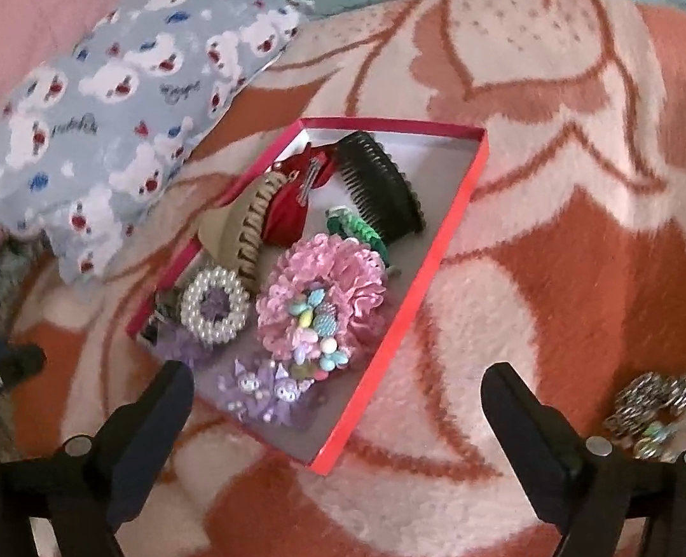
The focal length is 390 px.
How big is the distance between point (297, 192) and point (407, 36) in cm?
27.8

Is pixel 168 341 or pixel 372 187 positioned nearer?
pixel 168 341

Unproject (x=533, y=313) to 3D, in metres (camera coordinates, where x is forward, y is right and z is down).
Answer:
(0.228, 0.120, 0.023)

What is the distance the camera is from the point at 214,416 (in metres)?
0.238

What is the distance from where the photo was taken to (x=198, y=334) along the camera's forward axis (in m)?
0.265

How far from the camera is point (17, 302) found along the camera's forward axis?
474mm

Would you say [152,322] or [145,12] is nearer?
[152,322]

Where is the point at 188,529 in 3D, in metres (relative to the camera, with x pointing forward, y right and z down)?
(0.200, -0.097, 0.162)

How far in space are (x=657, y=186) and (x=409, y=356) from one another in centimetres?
25.0

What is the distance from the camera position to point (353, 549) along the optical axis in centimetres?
17.1

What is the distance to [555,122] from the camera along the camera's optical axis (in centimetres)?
30.3

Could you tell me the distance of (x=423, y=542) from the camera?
16.5cm

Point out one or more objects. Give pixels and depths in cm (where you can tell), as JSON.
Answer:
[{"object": "blue patterned pillow", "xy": [117, 126], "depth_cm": 38.7}, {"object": "pearl ring", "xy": [215, 304]}, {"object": "black comb", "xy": [381, 184], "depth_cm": 32.2}, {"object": "shallow red box", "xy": [449, 225], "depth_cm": 25.9}]

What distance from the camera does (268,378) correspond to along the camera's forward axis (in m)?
0.225

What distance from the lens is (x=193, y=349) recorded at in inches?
10.68

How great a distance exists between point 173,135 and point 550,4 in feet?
1.604

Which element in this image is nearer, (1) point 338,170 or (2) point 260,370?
(2) point 260,370
